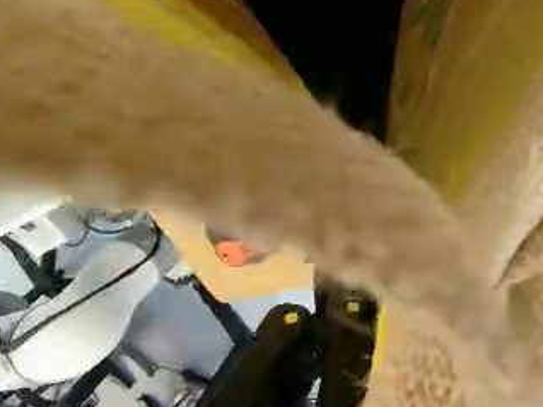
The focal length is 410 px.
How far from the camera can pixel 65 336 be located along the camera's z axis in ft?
2.246

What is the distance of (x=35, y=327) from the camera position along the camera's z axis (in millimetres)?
671

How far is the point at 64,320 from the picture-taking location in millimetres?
690

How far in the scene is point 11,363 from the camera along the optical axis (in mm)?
647

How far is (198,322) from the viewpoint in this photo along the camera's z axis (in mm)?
1958

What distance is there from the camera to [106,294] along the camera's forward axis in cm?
73.7

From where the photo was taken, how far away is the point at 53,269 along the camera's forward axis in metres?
2.011
